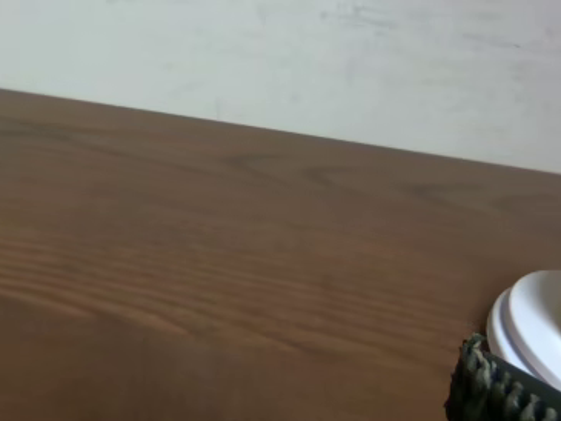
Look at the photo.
Prompt: What's the camera's distance to the point at <368, 289>? (Unit: centimeters)
Response: 38.8 centimeters.

Prompt: Say which is more distant from the camera: the point at <205, 183> or the point at <418, 146>.
Response: The point at <418, 146>.

Prompt: please estimate depth for the point at <423, 123>
(Unit: centimeters)
Response: 61.3 centimeters.

Prompt: Could you estimate how far the point at <331, 188> is from the camera? (Unit: centimeters)
Response: 51.3 centimeters.

Prompt: What depth would a depth sensor at the camera report for the point at <440, 272>? (Unit: centimeters)
Response: 42.3 centimeters.

Prompt: From the camera, how far is the point at <197, 192>? (Unit: centimeters)
Response: 46.0 centimeters.

Prompt: Estimate the real-world distance between the point at <197, 192> and the point at <440, 272>. (Unit: centimeters)
Response: 21.9 centimeters.

Prompt: dist the point at <331, 188> to the point at <205, 183>? (Unit: centimeters)
Response: 12.8 centimeters.

